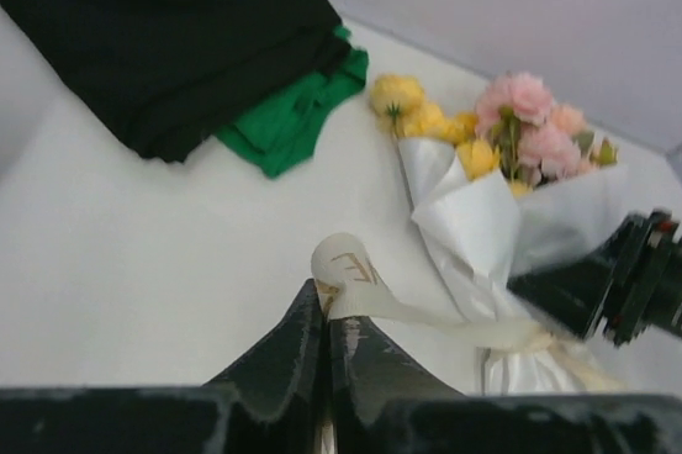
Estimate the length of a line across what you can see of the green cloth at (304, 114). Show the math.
Physical size ≈ 5.3 cm
Endpoints: (287, 87), (318, 136)
Size in pixels = sqrt((318 - 287)^2 + (136 - 87)^2) = 58 px
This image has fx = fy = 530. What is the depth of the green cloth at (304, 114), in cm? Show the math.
Distance = focal length * physical size / size in pixels = 530 * 5.3 / 58 = 48.4 cm
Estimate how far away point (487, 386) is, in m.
0.430
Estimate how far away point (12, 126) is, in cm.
39.9
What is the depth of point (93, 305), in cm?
35.8
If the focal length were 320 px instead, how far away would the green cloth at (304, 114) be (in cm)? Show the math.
Distance = focal length * physical size / size in pixels = 320 * 5.3 / 58 = 29.2 cm
